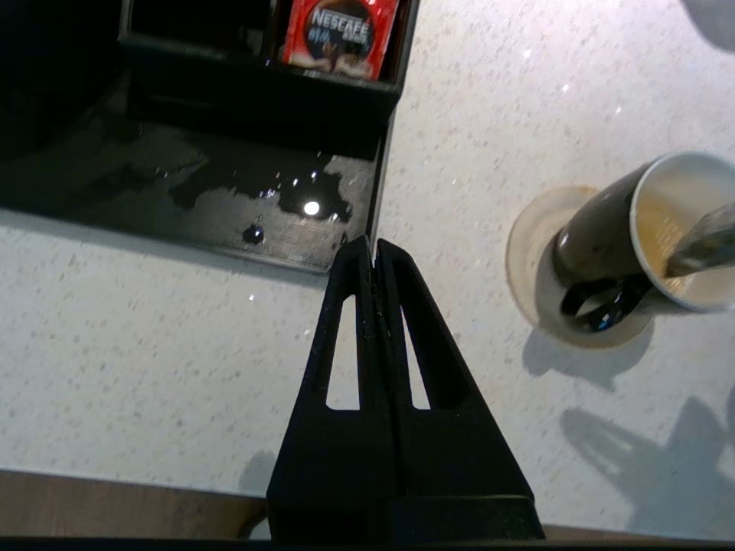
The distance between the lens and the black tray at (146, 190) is 31.3 centimetres.
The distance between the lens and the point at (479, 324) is 35.3 centimetres.
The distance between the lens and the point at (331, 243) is 33.4 centimetres.
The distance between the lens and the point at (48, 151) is 30.4 centimetres.
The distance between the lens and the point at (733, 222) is 24.2 centimetres.
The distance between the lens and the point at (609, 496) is 35.1 centimetres.
